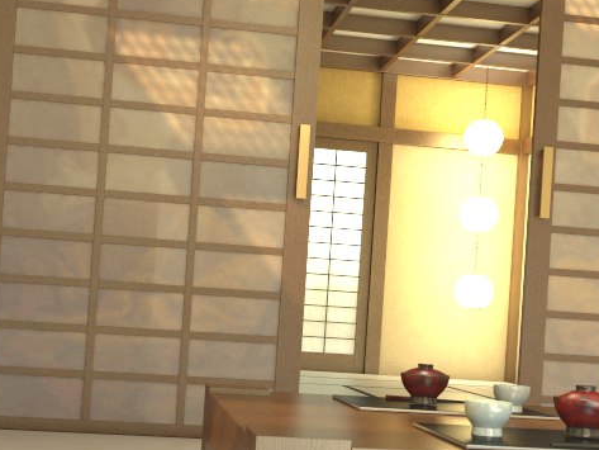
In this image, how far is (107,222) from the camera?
14.7ft

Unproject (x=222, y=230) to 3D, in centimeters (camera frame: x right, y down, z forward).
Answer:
(-31, 2, 456)

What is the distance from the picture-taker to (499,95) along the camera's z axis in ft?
36.4

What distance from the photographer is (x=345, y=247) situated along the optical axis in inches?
424

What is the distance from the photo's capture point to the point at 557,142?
4.79m

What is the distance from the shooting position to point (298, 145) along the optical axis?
4618mm

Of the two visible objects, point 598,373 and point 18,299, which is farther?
point 598,373

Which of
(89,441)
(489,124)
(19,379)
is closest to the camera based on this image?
(89,441)

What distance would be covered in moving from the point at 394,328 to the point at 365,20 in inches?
119

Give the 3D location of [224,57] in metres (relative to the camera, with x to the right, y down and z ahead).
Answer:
(-0.30, -0.68, 4.61)

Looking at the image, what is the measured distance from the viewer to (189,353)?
450 centimetres

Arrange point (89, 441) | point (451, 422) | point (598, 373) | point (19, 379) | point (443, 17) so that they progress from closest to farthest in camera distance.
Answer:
1. point (451, 422)
2. point (89, 441)
3. point (19, 379)
4. point (598, 373)
5. point (443, 17)

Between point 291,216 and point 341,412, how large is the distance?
2.58 meters

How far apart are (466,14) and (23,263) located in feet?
17.4

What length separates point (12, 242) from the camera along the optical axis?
4427mm

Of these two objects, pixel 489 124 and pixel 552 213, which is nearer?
pixel 552 213

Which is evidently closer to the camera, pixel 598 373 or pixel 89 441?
pixel 89 441

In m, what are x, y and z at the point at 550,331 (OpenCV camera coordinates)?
(1.06, 0.45, 4.73)

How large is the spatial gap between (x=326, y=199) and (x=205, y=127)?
6233 mm

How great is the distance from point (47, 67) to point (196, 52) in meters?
0.59

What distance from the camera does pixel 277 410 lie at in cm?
201

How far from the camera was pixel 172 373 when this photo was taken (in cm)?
449

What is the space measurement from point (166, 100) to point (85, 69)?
1.12 ft
